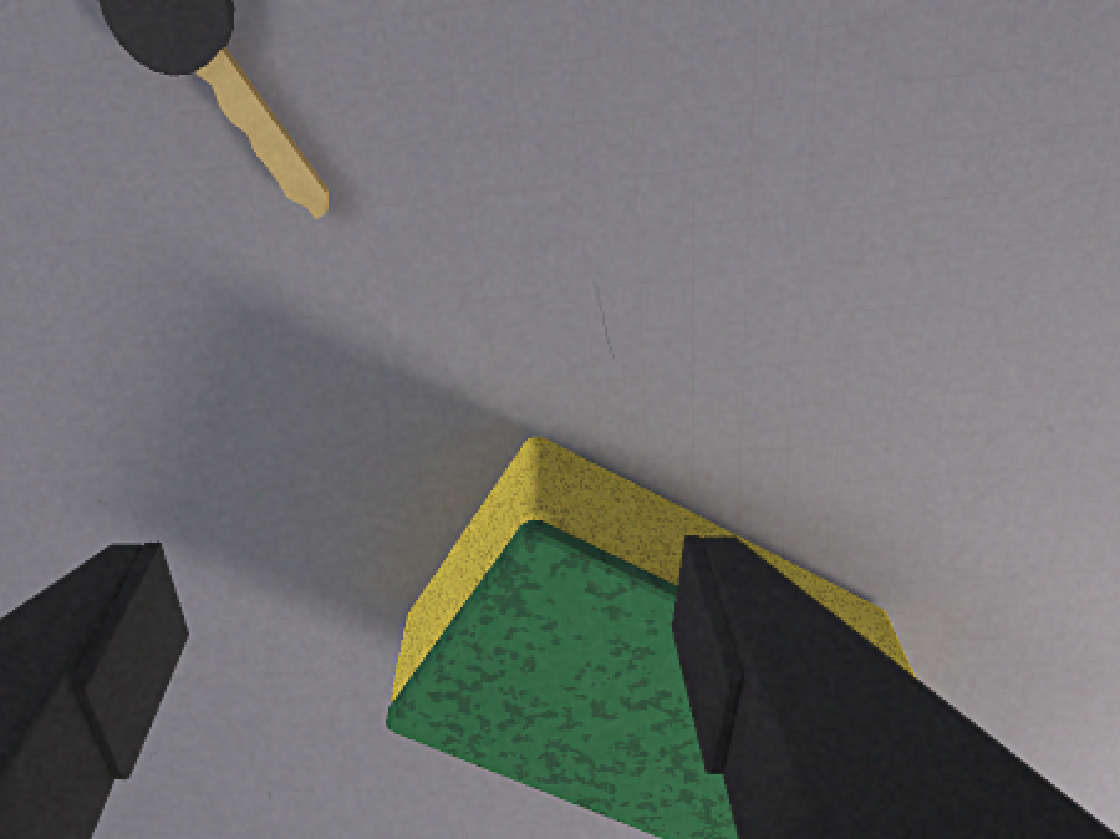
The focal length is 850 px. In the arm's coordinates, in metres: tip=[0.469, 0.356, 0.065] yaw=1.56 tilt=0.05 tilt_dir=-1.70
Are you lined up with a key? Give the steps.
Key: pixel (205, 53)
Where the gripper would land: (478, 304)
Gap right in the picture ≈ -0.048 m
Gap up in the picture ≈ 0.048 m
Picture right, in the arm's axes = (cos(yaw), sin(yaw)) = (cos(1.56), sin(1.56)) = (0.011, 1.000)
Picture up, in the arm's axes = (-sin(yaw), cos(yaw)) = (-1.000, 0.011)
Move = gap right × picture right + gap up × picture up = -0.048 × (0.011, 1.000) + 0.048 × (-1.000, 0.011) = (-0.049, -0.047) m
Goal = tip + move = (0.469, 0.356) + (-0.049, -0.047) = (0.420, 0.309) m
Length of the move = √((-0.049)² + (-0.047)²) = 0.068 m
Lined up (within 0.02 m)? 0.068 ≥ 0.02, so no
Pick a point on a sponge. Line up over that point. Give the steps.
Sponge: pixel (578, 648)
Where the gripper would land: (478, 304)
Gap right in the picture ≈ 0.022 m
Gap up in the picture ≈ -0.062 m
Picture right, in the arm's axes = (cos(yaw), sin(yaw)) = (cos(1.56), sin(1.56)) = (0.011, 1.000)
Picture up, in the arm's axes = (-sin(yaw), cos(yaw)) = (-1.000, 0.011)
Move = gap right × picture right + gap up × picture up = 0.022 × (0.011, 1.000) + (-0.062) × (-1.000, 0.011) = (0.062, 0.021) m
Goal = tip + move = (0.469, 0.356) + (0.062, 0.021) = (0.531, 0.377) m
Length of the move = √(0.062² + 0.021²) = 0.065 m
Lined up before the move (within 0.02 m)? 0.065 ≥ 0.02, so no
